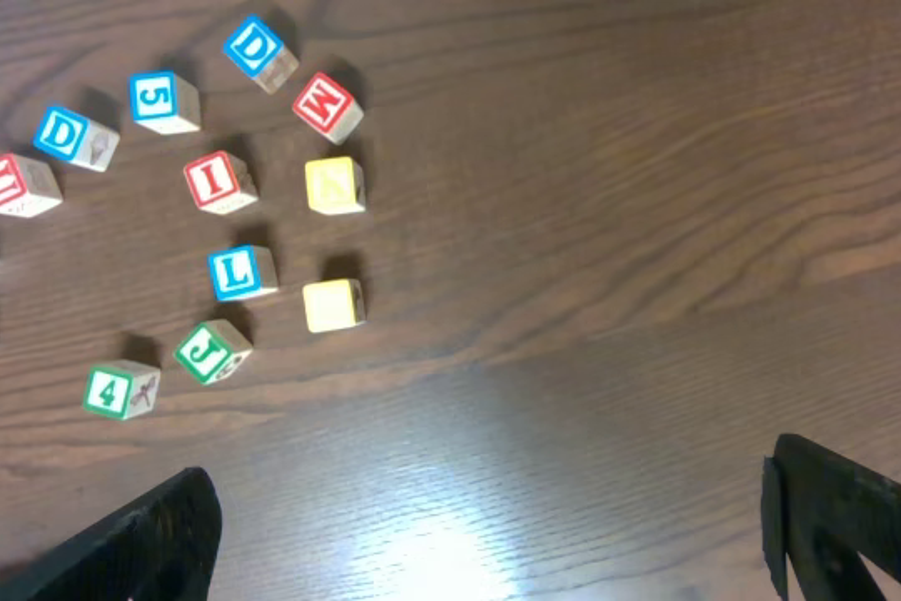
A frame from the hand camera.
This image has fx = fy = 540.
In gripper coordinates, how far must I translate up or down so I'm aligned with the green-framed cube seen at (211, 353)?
down 4.2 inches
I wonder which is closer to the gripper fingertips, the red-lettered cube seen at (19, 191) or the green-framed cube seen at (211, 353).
the green-framed cube
